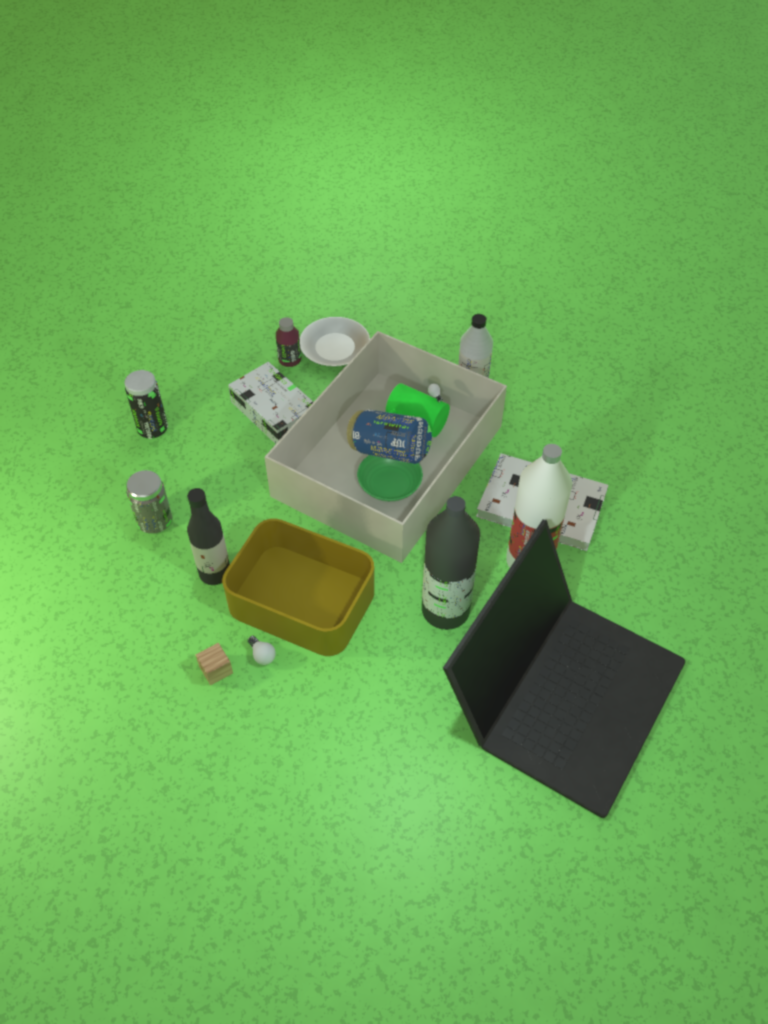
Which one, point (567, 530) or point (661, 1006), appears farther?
point (567, 530)

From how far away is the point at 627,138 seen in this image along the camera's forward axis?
2.692 m

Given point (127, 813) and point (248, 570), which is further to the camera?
point (248, 570)

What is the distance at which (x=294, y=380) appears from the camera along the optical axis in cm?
214.3

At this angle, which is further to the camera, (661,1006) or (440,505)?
(440,505)

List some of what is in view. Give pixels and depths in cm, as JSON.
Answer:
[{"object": "bottle", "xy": [450, 566], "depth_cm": 161.3}]

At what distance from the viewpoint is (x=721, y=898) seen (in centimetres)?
149.5

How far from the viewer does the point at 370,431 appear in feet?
6.233

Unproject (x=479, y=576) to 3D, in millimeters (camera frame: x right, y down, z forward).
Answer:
(176, 119, 1841)

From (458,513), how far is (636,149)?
62.13 inches

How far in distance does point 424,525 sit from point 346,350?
1.693 feet

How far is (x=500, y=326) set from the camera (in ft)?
7.370

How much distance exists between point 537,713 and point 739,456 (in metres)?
0.735

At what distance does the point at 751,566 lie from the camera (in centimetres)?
185.6

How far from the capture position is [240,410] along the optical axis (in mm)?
2088

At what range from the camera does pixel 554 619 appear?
1752 mm

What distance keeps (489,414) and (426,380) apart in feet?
0.651

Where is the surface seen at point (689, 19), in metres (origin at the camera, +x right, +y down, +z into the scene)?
(0.942, -1.519, 3.078)
